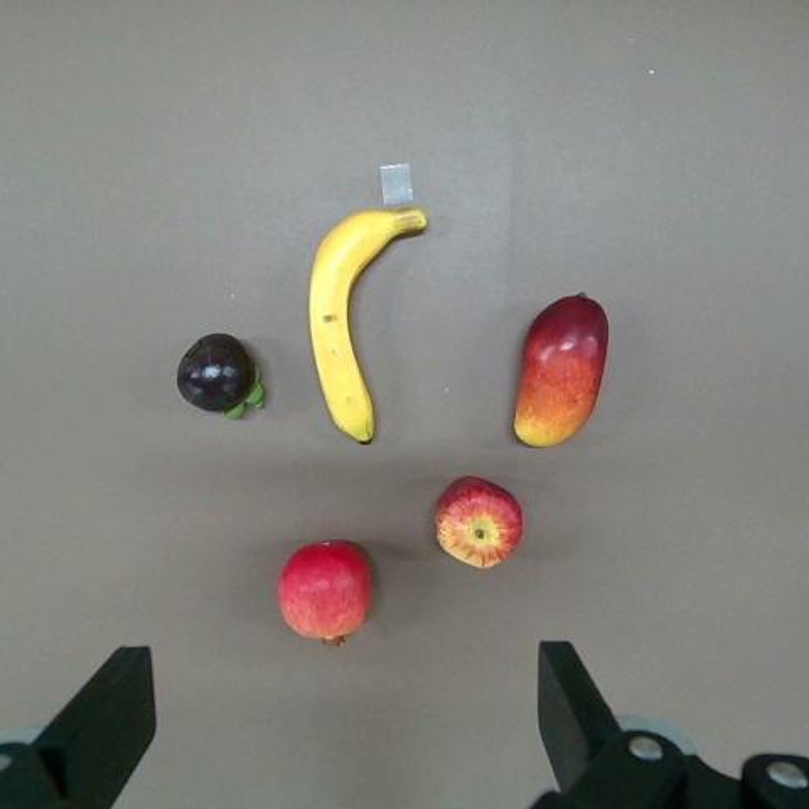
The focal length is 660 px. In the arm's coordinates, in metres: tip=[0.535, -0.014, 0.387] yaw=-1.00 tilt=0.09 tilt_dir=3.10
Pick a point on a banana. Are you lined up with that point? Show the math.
Banana: at (344, 322)
Where the gripper would land: (403, 410)
Gap right in the picture ≈ -0.043 m
Gap up in the picture ≈ 0.075 m
Picture right, in the arm's axes = (cos(yaw), sin(yaw)) = (cos(-1.00), sin(-1.00)) = (0.540, -0.841)
Picture up, in the arm's axes = (-sin(yaw), cos(yaw)) = (0.841, 0.540)
Move = gap right × picture right + gap up × picture up = -0.043 × (0.540, -0.841) + 0.075 × (0.841, 0.540) = (0.040, 0.077) m
New position = tip + move = (0.535, -0.014) + (0.040, 0.077) = (0.575, 0.063) m
Distance to move = √(0.040² + 0.077²) = 0.087 m
Lined up (within 0.02 m)? 0.087 ≥ 0.02, so no
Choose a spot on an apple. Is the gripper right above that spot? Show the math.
Apple: at (479, 521)
Where the gripper would land: (403, 410)
Gap right in the picture ≈ 0.059 m
Gap up in the picture ≈ -0.080 m
Picture right, in the arm's axes = (cos(yaw), sin(yaw)) = (cos(-1.00), sin(-1.00)) = (0.540, -0.841)
Picture up, in the arm's axes = (-sin(yaw), cos(yaw)) = (0.841, 0.540)
Move = gap right × picture right + gap up × picture up = 0.059 × (0.540, -0.841) + (-0.080) × (0.841, 0.540) = (-0.035, -0.093) m
New position = tip + move = (0.535, -0.014) + (-0.035, -0.093) = (0.500, -0.107) m
Distance to move = √((-0.035)² + (-0.093)²) = 0.099 m
Lined up (within 0.02 m)? 0.099 ≥ 0.02, so no
